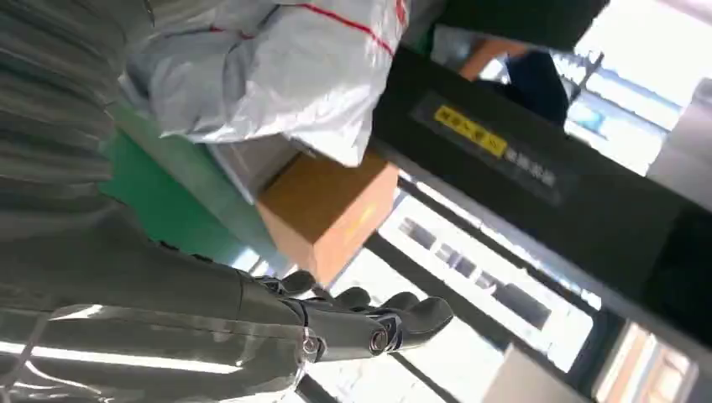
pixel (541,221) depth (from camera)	15.8 in
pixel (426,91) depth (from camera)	18.6 in
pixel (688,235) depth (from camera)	14.9 in
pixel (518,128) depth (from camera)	17.4 in
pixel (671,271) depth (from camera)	14.4 in
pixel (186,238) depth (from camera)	21.8 in
